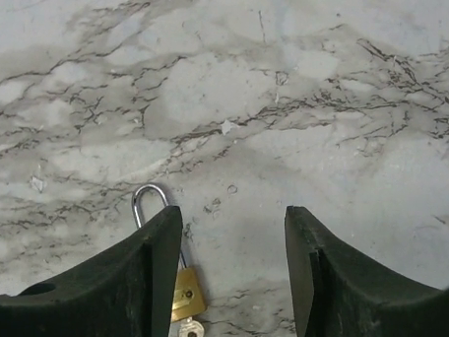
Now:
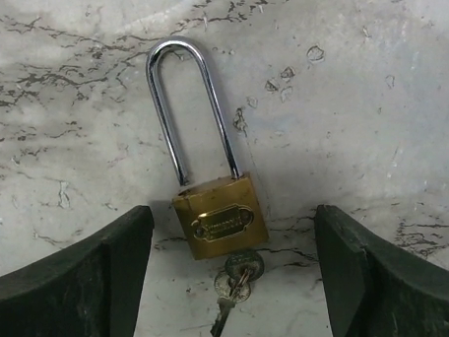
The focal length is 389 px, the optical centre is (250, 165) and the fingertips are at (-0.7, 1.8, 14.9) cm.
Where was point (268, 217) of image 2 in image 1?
[208, 297]
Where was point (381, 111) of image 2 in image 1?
[275, 222]
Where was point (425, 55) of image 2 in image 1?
[299, 188]
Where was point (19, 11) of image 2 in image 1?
[62, 170]
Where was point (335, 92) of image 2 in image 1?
[245, 212]
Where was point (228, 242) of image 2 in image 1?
[178, 312]
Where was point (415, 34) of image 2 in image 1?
[290, 176]
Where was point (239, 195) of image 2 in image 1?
[185, 279]
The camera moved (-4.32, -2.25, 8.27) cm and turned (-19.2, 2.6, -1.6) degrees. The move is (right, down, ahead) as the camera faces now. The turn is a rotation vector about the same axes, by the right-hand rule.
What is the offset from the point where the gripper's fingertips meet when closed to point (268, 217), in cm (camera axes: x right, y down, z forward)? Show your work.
In image 1: (208, 297)
Lens distortion: small
Without the rotation = (208, 297) rotated by (19.2, -2.6, 1.6) degrees = (191, 161)
Disparity in x = 191 − 268 = -77 px
Pixels from centre = 191 − 250 = -59 px
Depth = (focal length × move right − pixels from centre × move ahead) / disparity = (389 × (-4.32) − (-59) × 8.27) / (-77) = (-1680.48 − (-487.93)) / (-77) = -1192.55 / (-77) = 15.5 cm
Right of the camera = (x − centre x) × depth / focal length = (268 − 250) × 15.5 / 389 = 0.7 cm
Down from the camera = (y − centre y) × depth / focal length = (217 − 165) × 15.5 / 389 = 2.1 cm
Offset = (right, down, depth) − fingertips = (0.7, 2.1, 15.5) − (-0.7, 1.8, 14.9) = (1.4, 0.3, 0.6) cm
Would closing now pinch that exact spot? yes
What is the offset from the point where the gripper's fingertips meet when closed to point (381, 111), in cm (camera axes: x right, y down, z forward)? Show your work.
In image 1: (275, 222)
Lens distortion: small
Without the rotation = (275, 222) rotated by (19.2, -2.6, 1.6) degrees = (258, 91)
Disparity in x = 258 − 381 = -123 px
Pixels from centre = 258 − 250 = 8 px
Depth = (focal length × move right − pixels from centre × move ahead) / disparity = (389 × (-4.32) − 8 × 8.27) / (-123) = (-1680.48 − 66.16) / (-123) = -1746.64 / (-123) = 14.2 cm
Right of the camera = (x − centre x) × depth / focal length = (381 − 250) × 14.2 / 389 = 4.8 cm
Down from the camera = (y − centre y) × depth / focal length = (111 − 165) × 14.2 / 389 = -2.0 cm
Offset = (right, down, depth) − fingertips = (4.8, -2.0, 14.2) − (-0.7, 1.8, 14.9) = (5.5, -3.8, -0.7) cm
Would closing now pinch that exact spot? no
